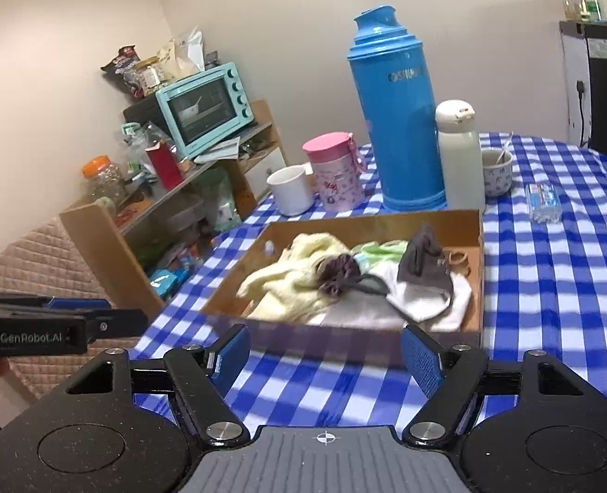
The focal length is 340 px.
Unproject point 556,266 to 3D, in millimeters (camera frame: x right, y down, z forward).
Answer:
(333, 26, 369)

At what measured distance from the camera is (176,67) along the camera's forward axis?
114.4 cm

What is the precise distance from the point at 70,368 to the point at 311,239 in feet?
3.046

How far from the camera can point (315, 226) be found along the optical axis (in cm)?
55.0

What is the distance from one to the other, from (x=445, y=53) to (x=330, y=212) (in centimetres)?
80.5

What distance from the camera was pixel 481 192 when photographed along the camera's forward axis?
1.640ft

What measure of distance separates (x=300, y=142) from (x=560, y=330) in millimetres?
1361

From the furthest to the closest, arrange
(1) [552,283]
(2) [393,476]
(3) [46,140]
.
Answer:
(3) [46,140], (1) [552,283], (2) [393,476]

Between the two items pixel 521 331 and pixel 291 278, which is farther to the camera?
pixel 291 278

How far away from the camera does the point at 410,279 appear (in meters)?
0.381

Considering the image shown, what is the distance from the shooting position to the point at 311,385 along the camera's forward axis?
0.365 m

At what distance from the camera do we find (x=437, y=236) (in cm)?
47.0

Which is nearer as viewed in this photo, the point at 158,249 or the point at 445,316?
the point at 445,316

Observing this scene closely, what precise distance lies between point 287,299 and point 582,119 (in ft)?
3.084

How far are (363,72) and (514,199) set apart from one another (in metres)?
0.333

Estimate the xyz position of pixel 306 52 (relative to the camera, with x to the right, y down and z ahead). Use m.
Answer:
(0.002, -0.767, 1.218)

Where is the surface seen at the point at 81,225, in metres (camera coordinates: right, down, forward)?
(-0.685, -0.063, 0.907)

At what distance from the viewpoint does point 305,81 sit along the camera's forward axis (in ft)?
4.276

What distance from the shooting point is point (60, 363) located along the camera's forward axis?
33.12 inches

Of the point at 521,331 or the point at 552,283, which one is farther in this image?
the point at 552,283

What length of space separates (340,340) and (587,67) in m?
0.912

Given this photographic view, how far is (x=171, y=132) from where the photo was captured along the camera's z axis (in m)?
1.134

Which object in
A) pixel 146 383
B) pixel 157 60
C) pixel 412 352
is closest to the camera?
pixel 146 383
